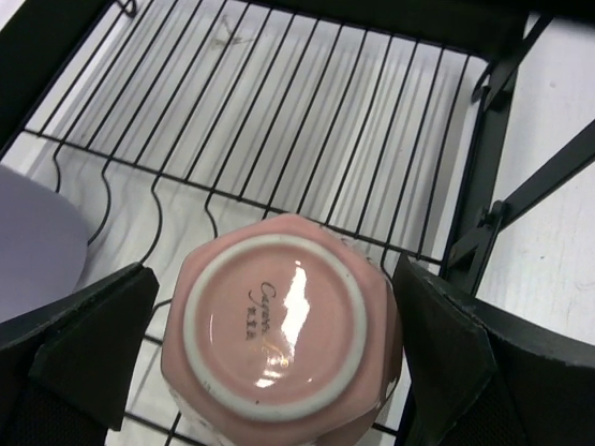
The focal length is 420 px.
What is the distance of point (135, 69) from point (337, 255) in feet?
0.832

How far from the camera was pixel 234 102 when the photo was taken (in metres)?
0.282

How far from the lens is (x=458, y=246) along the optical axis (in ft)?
0.644

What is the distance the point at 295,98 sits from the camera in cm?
28.2

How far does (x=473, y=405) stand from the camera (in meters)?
0.083

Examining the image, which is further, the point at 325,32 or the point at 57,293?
the point at 325,32

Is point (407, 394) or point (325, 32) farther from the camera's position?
point (325, 32)

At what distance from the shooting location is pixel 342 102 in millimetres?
279

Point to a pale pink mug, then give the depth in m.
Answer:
(278, 329), 0.101 m

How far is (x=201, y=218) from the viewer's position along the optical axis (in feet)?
0.825

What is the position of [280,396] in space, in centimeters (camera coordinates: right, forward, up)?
(-0.4, 9.6, -4.0)

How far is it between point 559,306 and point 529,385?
20.6 centimetres

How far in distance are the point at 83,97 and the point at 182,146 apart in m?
0.085

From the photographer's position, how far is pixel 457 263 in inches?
7.66

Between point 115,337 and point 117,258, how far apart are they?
0.145m

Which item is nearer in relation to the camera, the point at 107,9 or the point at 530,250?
the point at 530,250

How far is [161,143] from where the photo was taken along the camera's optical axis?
0.894 feet

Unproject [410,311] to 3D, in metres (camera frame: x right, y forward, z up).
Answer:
(0.032, 0.118, -0.025)
